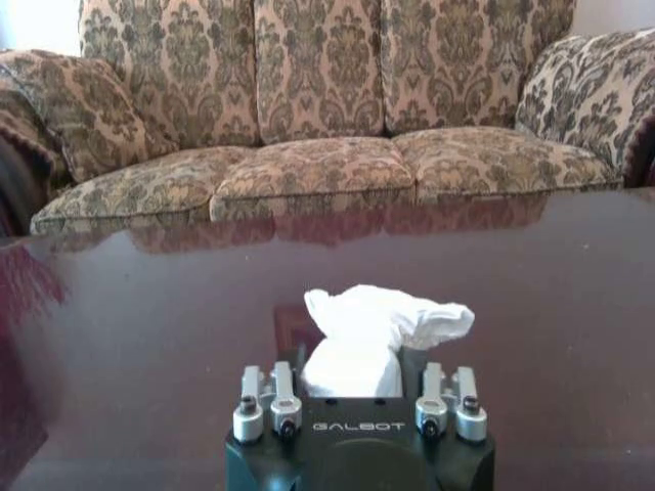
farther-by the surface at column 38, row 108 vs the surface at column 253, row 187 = 0.13 m
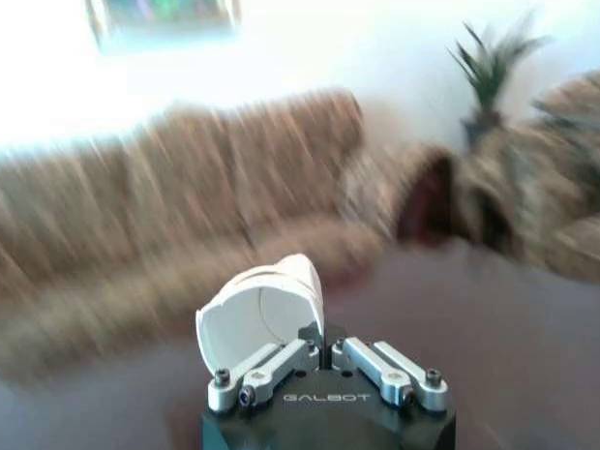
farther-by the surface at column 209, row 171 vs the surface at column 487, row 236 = 0.44 m
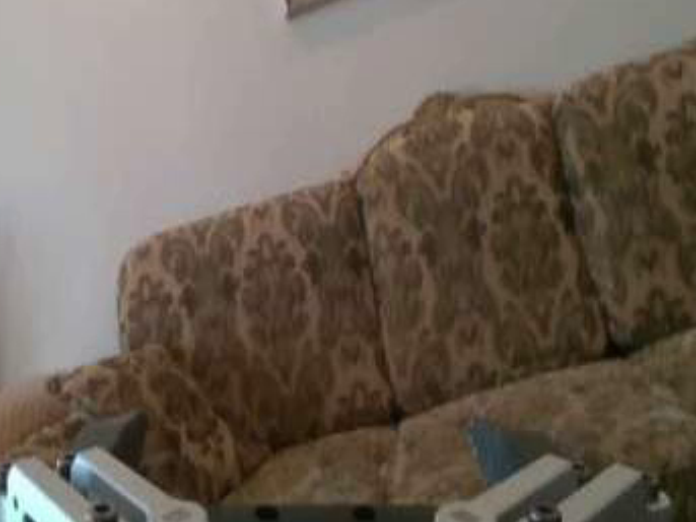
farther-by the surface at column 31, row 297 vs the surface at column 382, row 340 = 0.44 m
